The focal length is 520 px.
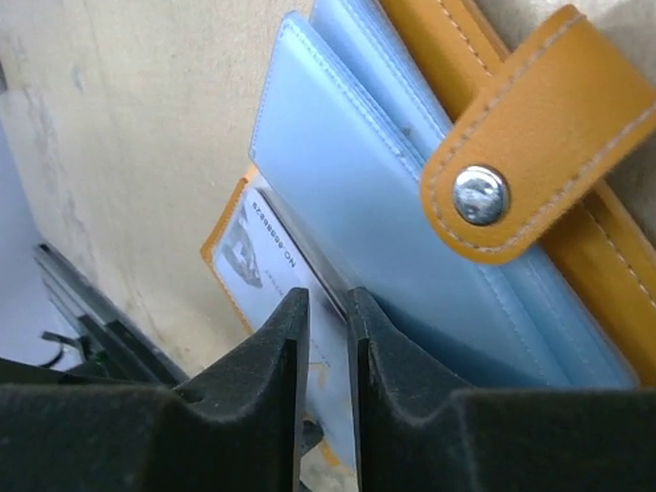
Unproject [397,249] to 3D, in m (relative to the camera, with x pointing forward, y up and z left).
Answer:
(0.115, -0.001, -0.015)

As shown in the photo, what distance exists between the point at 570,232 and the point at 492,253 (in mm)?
15

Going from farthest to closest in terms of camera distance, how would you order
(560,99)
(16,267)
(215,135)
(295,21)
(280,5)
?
(16,267) > (215,135) > (280,5) > (295,21) > (560,99)

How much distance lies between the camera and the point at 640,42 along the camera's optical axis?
0.257 feet

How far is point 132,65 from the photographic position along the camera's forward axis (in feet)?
0.767

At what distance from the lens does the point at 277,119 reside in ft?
0.425

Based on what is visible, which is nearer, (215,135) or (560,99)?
(560,99)

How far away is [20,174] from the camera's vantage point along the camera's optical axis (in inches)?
23.04

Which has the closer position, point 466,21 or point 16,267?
point 466,21

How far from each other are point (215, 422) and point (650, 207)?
78mm

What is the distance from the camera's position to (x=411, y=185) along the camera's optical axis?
10.2cm

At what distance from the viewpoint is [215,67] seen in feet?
0.585

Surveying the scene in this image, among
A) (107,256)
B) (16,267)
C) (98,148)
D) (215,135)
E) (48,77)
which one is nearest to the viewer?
(215,135)

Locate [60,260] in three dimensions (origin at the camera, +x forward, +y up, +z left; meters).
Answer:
(0.601, -0.017, 0.311)

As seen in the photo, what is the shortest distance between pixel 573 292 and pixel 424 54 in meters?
0.052

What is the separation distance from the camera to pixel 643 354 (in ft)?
0.284

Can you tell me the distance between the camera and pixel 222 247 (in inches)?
7.69

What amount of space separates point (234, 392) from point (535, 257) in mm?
55

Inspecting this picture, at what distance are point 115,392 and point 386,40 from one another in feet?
0.276

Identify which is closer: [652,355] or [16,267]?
[652,355]

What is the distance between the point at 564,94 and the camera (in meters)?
0.070

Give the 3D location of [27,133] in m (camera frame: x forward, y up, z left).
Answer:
(0.477, 0.104, 0.279)
